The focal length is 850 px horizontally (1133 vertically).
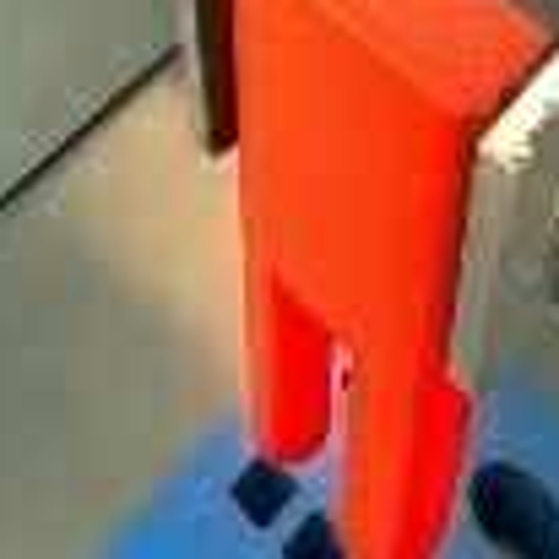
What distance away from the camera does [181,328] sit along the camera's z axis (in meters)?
0.475

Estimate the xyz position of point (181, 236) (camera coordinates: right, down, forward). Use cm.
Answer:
(-5.7, -1.8, 50.9)

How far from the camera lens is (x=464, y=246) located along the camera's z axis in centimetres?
11.8

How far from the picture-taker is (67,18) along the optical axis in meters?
0.560

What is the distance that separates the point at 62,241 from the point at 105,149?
61 millimetres

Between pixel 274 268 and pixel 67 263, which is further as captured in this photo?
pixel 67 263

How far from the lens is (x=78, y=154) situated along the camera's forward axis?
551mm

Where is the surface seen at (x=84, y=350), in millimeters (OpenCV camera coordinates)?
(-108, 30, 472)

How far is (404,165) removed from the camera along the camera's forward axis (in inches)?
4.67

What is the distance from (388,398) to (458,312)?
2.5cm

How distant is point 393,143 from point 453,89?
12 mm

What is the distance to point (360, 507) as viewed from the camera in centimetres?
16.9

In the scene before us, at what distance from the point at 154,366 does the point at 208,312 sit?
0.039 m

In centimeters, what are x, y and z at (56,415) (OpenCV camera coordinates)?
(-11.8, 5.5, 45.2)

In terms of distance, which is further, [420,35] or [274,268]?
[274,268]

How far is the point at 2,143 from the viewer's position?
53.4 centimetres

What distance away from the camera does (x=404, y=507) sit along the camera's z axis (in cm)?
15.7

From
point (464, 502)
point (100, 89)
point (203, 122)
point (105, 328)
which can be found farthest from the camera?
point (100, 89)

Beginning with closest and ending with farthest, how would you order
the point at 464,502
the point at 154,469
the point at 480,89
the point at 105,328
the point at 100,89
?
the point at 480,89
the point at 464,502
the point at 154,469
the point at 105,328
the point at 100,89

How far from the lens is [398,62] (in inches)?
4.45

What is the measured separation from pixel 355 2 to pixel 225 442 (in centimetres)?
27.3

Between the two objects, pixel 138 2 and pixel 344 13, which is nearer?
pixel 344 13

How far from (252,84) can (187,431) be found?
0.315m
